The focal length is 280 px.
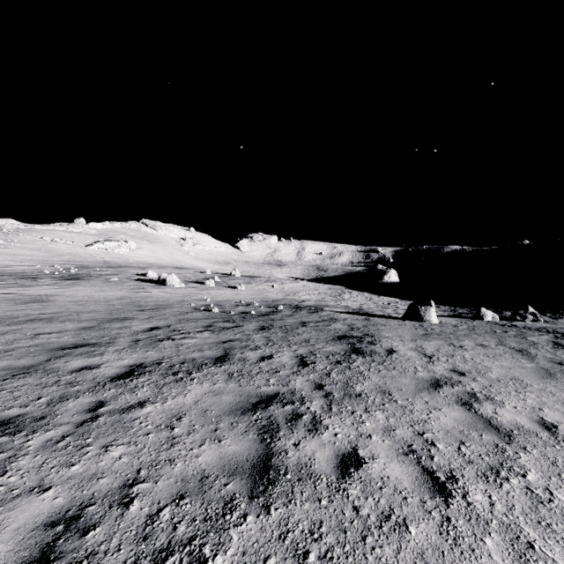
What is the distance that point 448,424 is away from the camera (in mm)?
4879

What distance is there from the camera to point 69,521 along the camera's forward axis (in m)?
2.69

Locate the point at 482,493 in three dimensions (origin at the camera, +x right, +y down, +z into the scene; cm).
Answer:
(241, 254, 339)

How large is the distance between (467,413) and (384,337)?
5.51 m

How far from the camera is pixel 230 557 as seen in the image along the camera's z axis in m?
2.46

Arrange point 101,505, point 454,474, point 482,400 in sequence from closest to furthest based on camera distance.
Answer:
1. point 101,505
2. point 454,474
3. point 482,400

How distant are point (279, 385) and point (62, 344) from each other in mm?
6423

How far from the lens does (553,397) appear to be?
20.9ft

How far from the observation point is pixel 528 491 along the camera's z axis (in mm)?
3480

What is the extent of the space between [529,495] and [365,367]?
4.09 metres

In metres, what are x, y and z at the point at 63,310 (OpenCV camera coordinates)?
(-10.00, 1.31, 12.88)

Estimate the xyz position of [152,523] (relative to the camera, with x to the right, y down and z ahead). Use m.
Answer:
(-1.26, 2.33, 2.73)

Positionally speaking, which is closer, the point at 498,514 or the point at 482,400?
the point at 498,514

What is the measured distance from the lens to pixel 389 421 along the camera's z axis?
190 inches

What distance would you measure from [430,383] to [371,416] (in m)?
2.49

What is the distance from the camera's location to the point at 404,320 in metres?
15.9

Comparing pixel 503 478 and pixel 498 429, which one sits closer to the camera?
pixel 503 478

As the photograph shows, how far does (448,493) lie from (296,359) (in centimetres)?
459

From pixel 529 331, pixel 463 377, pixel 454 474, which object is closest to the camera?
pixel 454 474

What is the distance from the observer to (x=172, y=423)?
172 inches

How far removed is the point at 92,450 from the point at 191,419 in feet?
4.38

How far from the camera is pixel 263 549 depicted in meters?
2.55

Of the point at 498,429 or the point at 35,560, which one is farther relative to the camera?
the point at 498,429
